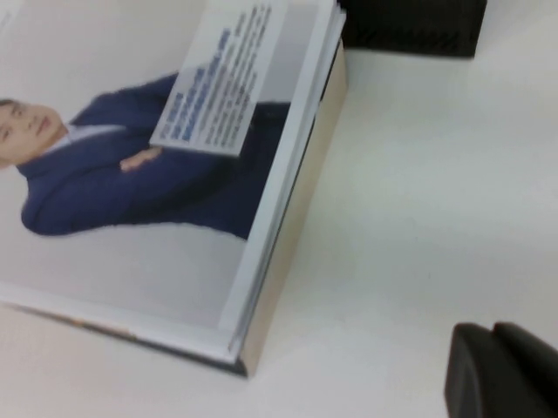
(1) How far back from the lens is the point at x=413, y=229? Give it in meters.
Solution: Roughly 0.285 m.
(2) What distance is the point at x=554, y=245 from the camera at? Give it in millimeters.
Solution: Its depth is about 271 mm.
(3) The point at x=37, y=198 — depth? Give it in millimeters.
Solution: About 269 mm from the camera.
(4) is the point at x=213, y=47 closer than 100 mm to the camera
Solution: no
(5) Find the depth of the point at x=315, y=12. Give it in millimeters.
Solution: Looks like 304 mm.
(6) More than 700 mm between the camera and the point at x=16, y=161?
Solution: no
